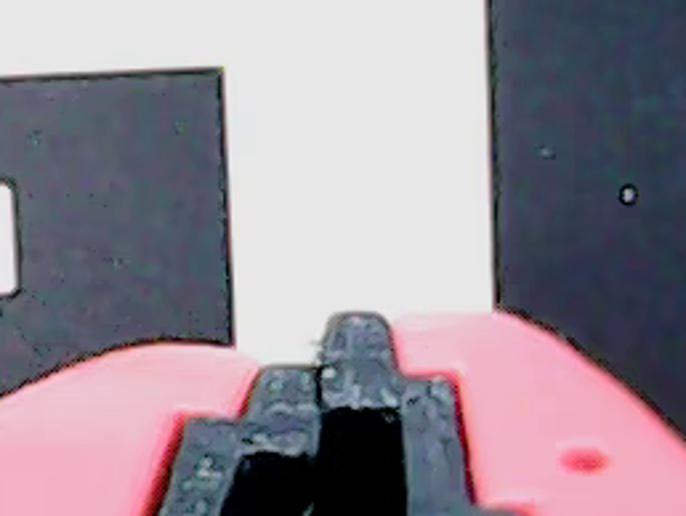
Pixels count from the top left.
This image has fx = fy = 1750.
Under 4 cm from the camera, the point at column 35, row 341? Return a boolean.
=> false
